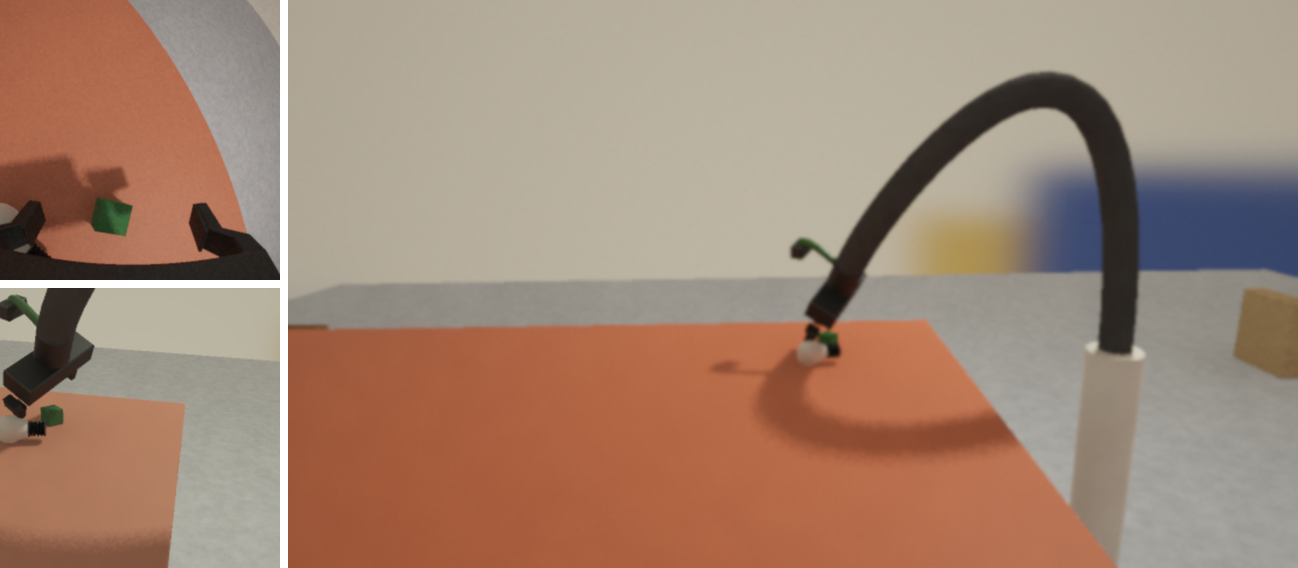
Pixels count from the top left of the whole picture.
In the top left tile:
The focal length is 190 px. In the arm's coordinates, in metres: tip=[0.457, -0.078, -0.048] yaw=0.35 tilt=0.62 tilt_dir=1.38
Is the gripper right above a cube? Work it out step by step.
Cube: at (111, 216)
Where the gripper would land, going straight down: (107, 210)
Gap right in the image: about 0.004 m
Gap up in the image: about -0.006 m
Image right, in the arm's axes = (cos(yaw), sin(yaw)) = (cos(0.35), sin(0.35)) = (0.939, 0.343)
Image up, in the arm's axes = (-sin(yaw), cos(yaw)) = (-0.343, 0.939)
Move = gap right * image right + gap up * image up = 0.004 * (0.939, 0.343) + (-0.006) * (-0.343, 0.939) = (0.006, -0.004) m
Target = tip + move = (0.457, -0.078) + (0.006, -0.004) = (0.463, -0.082) m
Length of the move = sqrt(0.006^2 + (-0.004)^2) = 0.007 m
Lined up (within 0.02 m)? 0.007 < 0.02, so yes
